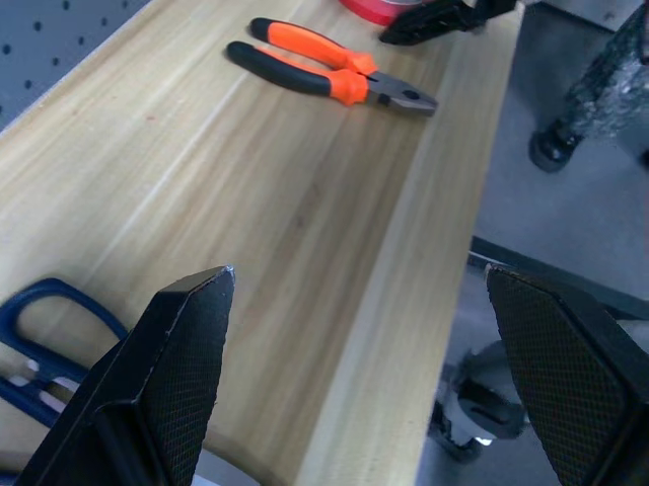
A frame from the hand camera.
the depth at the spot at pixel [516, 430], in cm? 46.9 centimeters.
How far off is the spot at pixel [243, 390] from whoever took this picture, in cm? 20.2 centimeters.
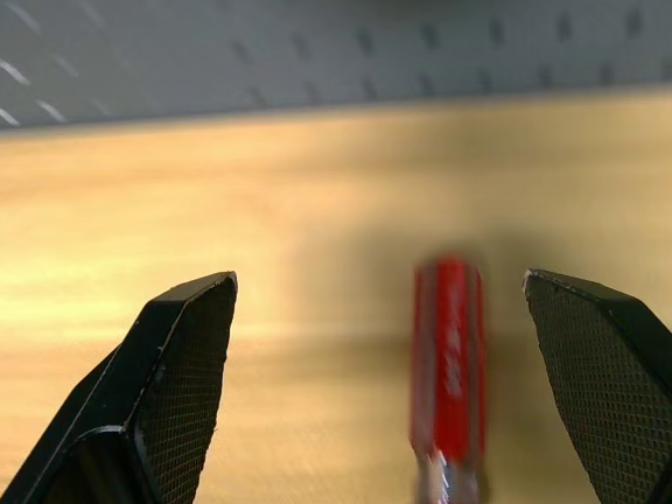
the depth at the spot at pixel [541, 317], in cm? 9.7 centimeters.
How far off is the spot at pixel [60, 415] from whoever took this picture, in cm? 6.1 centimeters.
